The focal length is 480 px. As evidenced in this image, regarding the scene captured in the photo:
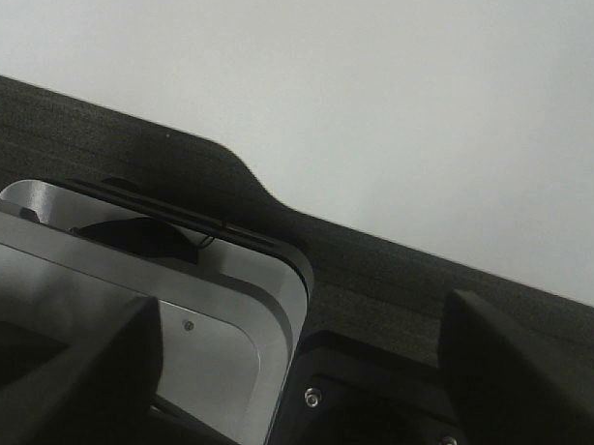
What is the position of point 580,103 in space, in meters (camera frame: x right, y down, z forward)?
(0.145, -0.061, 0.247)

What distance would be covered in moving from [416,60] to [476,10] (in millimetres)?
38

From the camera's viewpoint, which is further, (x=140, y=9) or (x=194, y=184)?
(x=194, y=184)

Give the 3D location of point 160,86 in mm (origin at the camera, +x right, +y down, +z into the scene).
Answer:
(-80, -80, 282)

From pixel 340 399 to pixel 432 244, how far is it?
0.328 feet

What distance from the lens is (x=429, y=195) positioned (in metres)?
0.267

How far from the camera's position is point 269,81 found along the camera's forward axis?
0.890ft

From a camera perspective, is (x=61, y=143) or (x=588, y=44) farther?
(x=61, y=143)

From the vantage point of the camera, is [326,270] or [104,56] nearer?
[104,56]

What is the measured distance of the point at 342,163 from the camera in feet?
0.892

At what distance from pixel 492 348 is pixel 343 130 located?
0.625 feet

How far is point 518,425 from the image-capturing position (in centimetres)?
8.6

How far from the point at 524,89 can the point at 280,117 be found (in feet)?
0.426

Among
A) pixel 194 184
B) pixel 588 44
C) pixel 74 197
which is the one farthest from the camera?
pixel 194 184

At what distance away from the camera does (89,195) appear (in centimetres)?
75.7

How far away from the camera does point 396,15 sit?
0.254 m

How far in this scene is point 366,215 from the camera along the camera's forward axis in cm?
27.5

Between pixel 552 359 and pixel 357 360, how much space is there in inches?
7.03

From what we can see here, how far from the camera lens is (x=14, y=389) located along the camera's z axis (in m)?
0.077

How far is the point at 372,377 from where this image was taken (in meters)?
0.260

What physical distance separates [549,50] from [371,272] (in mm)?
976

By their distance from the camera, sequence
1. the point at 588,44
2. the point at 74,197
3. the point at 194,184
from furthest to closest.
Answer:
the point at 194,184 > the point at 74,197 > the point at 588,44

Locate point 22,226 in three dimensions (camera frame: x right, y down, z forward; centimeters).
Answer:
(-30.0, 0.4, 53.6)
